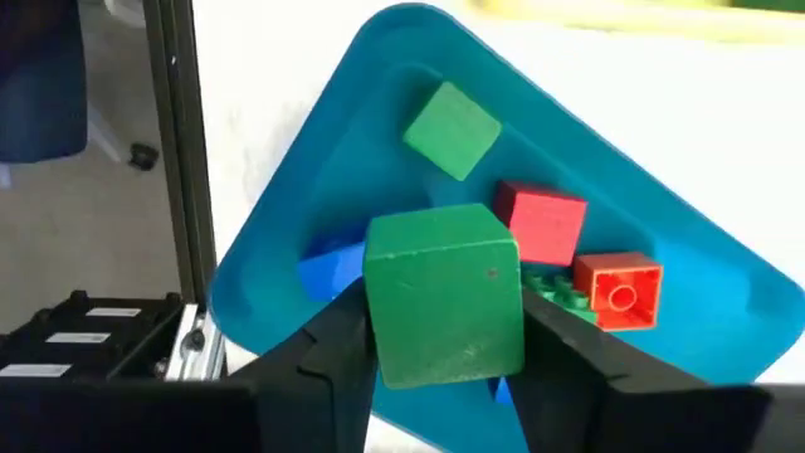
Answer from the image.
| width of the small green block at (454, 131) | 0.029 m |
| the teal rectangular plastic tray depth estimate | 0.193 m |
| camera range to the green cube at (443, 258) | 0.077 m |
